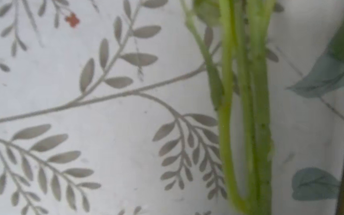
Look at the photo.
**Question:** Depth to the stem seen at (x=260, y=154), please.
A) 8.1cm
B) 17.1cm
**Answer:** A) 8.1cm

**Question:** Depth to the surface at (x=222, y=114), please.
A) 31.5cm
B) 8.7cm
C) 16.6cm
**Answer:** B) 8.7cm

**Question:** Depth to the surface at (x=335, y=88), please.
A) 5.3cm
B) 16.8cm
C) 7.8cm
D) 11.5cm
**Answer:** C) 7.8cm

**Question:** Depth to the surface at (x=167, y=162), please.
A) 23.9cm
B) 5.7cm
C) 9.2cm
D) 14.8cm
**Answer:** C) 9.2cm

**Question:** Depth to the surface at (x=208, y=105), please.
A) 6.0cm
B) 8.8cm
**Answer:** B) 8.8cm

